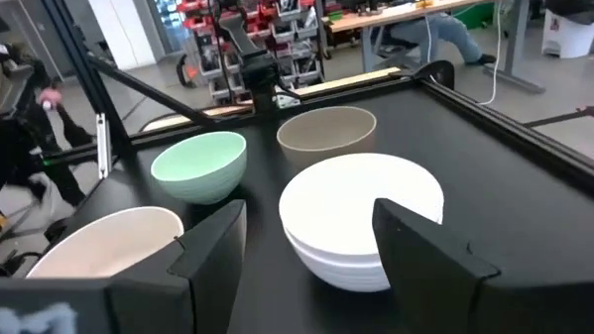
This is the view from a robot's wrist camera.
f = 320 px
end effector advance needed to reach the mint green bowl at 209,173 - 31 cm.
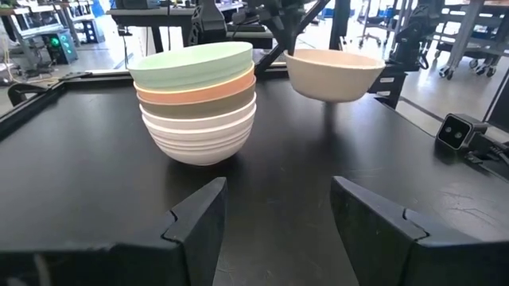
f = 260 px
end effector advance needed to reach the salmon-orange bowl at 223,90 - 20 cm.
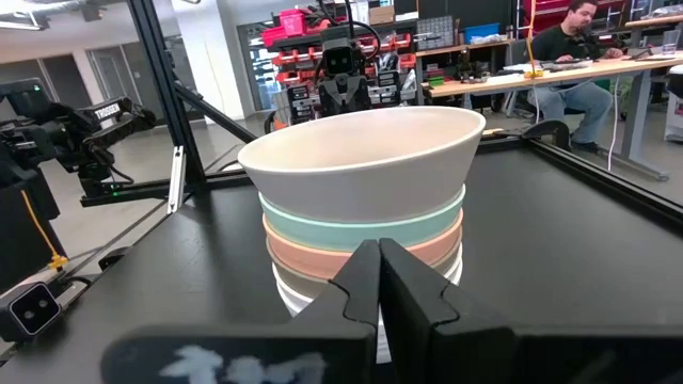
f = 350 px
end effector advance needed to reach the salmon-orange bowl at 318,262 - 9 cm.
